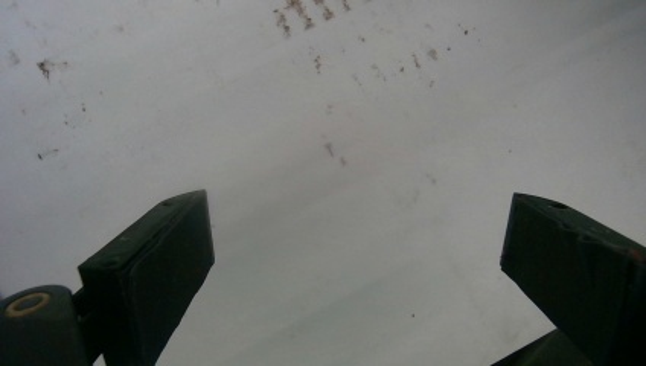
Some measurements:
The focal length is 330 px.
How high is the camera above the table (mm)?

The camera is at 179 millimetres.

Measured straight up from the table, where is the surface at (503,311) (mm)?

Its height is 0 millimetres.

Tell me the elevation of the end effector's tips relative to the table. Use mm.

I'd estimate 68 millimetres.

